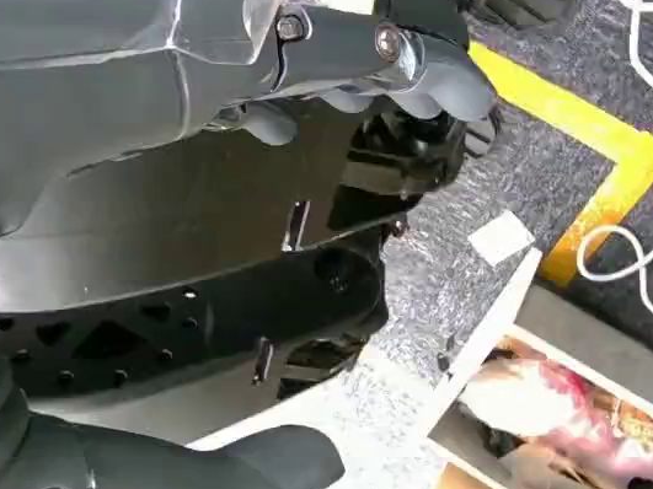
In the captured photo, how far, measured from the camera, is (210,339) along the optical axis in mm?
309

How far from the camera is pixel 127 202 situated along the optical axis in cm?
19.2

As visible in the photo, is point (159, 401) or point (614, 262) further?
point (614, 262)

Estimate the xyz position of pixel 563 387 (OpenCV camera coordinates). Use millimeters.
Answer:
(320, 193, 690)

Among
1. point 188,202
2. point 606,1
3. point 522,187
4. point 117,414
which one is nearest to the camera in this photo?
point 188,202

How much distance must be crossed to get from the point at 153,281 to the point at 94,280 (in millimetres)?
23

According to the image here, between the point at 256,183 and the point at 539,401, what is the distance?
630mm

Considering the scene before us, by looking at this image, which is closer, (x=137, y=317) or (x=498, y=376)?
(x=137, y=317)

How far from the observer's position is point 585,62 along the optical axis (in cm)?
54.1

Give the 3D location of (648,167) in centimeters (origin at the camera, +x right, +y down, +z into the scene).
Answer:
(35.2, -8.4, 55.2)

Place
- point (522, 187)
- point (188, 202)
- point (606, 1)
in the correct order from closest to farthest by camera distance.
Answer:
1. point (188, 202)
2. point (606, 1)
3. point (522, 187)

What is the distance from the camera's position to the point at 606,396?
0.680 meters

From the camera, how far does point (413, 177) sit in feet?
0.836

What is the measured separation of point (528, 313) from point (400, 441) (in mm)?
588

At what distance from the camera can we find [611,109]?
54.7 cm

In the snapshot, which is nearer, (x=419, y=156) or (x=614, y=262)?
(x=419, y=156)

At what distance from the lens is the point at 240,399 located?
0.341 meters

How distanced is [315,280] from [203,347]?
9.7 cm

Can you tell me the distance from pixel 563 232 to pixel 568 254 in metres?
0.031

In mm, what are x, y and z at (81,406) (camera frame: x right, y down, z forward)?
(-121, 81, 269)

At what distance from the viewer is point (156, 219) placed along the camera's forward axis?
0.202 m

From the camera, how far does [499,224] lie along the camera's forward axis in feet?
2.294
